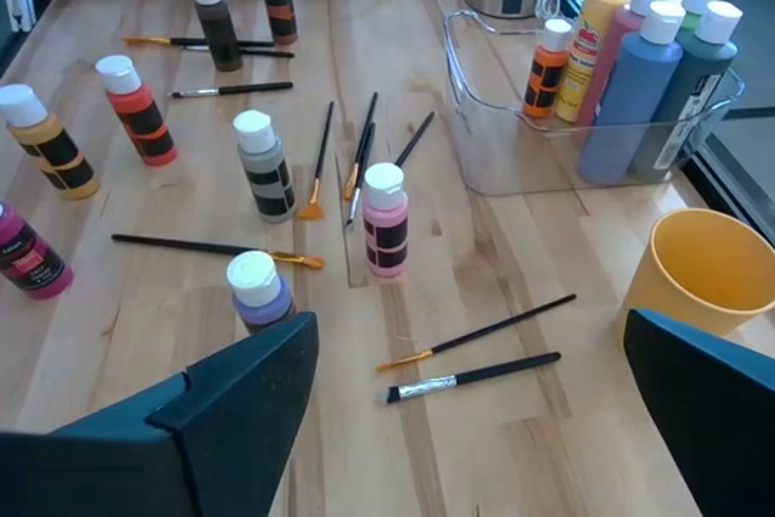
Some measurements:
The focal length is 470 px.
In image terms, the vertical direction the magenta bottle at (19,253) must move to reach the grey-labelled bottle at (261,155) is up.
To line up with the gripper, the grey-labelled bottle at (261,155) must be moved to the right in this image.
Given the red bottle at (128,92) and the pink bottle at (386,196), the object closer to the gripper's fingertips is the pink bottle.
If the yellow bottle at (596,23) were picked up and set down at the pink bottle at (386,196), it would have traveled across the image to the left.
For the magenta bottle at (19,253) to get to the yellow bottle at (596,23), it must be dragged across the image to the right.
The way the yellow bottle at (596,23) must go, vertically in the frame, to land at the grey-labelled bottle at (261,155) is down.
